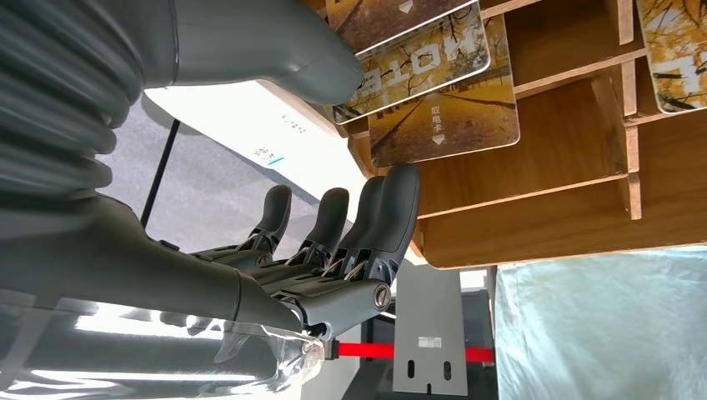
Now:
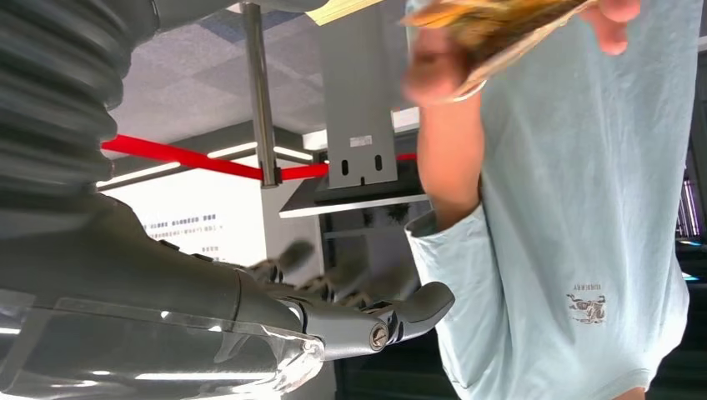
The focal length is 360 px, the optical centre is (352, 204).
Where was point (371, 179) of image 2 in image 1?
[438, 389]
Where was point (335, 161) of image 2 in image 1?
[401, 360]
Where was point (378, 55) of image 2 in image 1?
hidden
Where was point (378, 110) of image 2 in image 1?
[450, 311]
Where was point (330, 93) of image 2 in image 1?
[403, 285]
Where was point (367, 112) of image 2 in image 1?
[438, 312]
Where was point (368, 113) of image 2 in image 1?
[439, 313]
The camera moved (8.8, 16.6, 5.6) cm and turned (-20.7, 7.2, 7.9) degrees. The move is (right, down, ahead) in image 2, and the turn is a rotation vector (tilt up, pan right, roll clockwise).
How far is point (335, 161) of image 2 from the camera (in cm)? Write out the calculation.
In image 1: (401, 360)
Lens distortion: small
Without the rotation = (401, 360) rotated by (20.7, -7.2, -7.9) degrees = (364, 216)
Disparity in y = 216 − 161 = 55 px
Pixels from centre = 216 − 204 = 12 px
Depth = (focal length × move down − pixels from centre × move ahead) / disparity = (360 × 16.6 − 12 × 5.6) / 55 = (5976 − 67.2) / 55 = 5908.8 / 55 = 107.4 cm
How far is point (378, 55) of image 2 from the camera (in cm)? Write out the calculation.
In image 1: hidden, so can't triangulate
Estimated depth ≈ 110.3 cm
